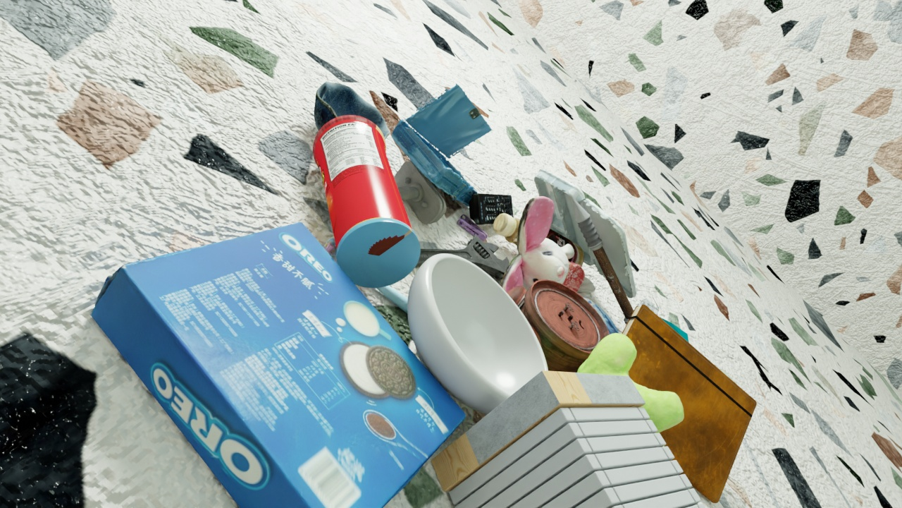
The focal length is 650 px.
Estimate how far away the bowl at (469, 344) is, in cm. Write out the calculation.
Edges: (419, 266), (513, 393)
True span parallel to the image plane ≈ 15.6 cm
Span in the image = √((513 − 419)² + (393 − 266)²) = 158 px
Distance = focal length × true span / span in the image = 650 × 15.6 / 158 = 64.2 cm
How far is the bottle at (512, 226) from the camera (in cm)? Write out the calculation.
Edges: (494, 221), (583, 263)
True span parallel to the image plane ≈ 15.3 cm
Span in the image = √((583 − 494)² + (263 − 221)²) = 98 px
Distance = focal length × true span / span in the image = 650 × 15.3 / 98 = 101.5 cm
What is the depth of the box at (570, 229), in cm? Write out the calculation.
Edges: (534, 179), (633, 270)
True span parallel to the image plane ≈ 21.3 cm
Span in the image = √((633 − 534)² + (270 − 179)²) = 134 px
Distance = focal length × true span / span in the image = 650 × 21.3 / 134 = 103.3 cm
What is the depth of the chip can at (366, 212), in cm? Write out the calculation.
Edges: (332, 119), (389, 285)
True span parallel to the image plane ≈ 18.9 cm
Span in the image = √((389 − 332)² + (285 − 119)²) = 176 px
Distance = focal length × true span / span in the image = 650 × 18.9 / 176 = 69.8 cm
